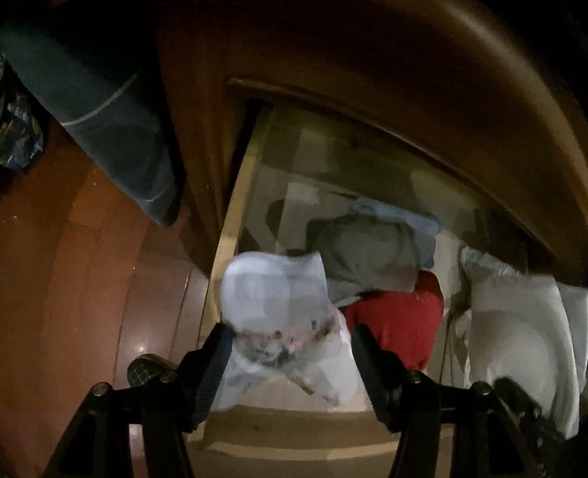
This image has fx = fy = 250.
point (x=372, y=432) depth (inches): 6.0
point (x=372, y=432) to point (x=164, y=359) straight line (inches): 16.1
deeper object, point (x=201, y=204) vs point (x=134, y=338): point (x=134, y=338)
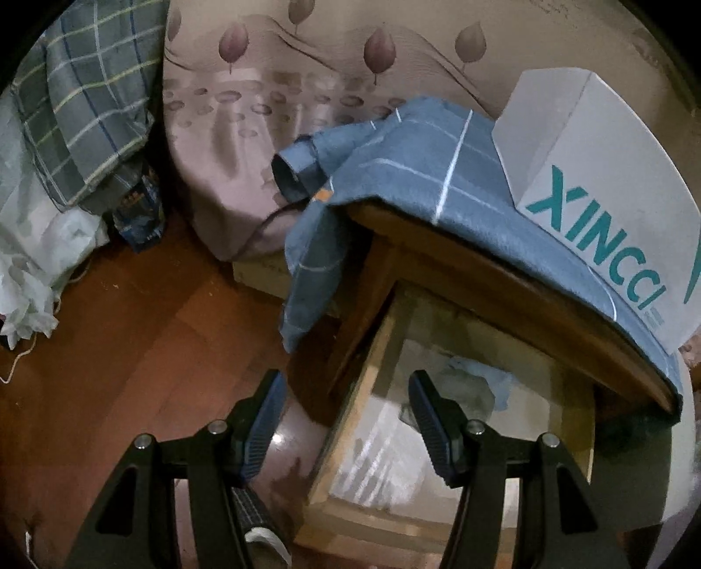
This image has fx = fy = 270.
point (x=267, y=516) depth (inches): 12.9
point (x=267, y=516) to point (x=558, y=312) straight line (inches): 18.9
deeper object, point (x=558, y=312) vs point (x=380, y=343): point (x=380, y=343)
